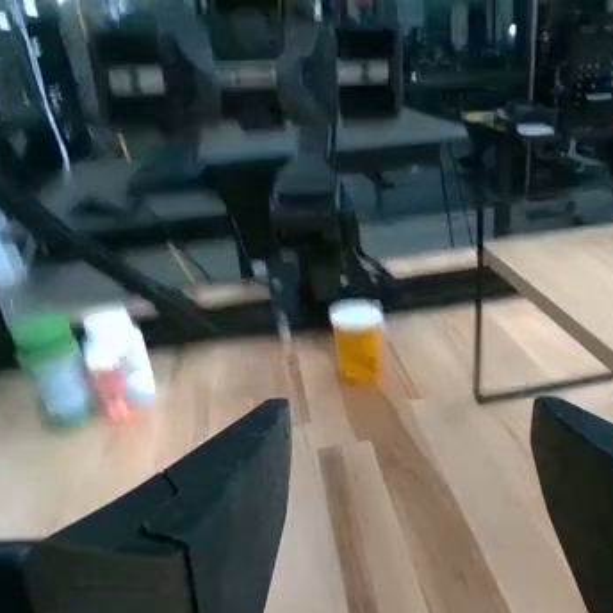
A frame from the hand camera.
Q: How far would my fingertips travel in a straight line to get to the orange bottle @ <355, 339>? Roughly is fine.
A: ~41 centimeters.
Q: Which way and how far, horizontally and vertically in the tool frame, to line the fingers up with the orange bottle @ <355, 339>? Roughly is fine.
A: 2 centimeters to the left, 14 centimeters down.
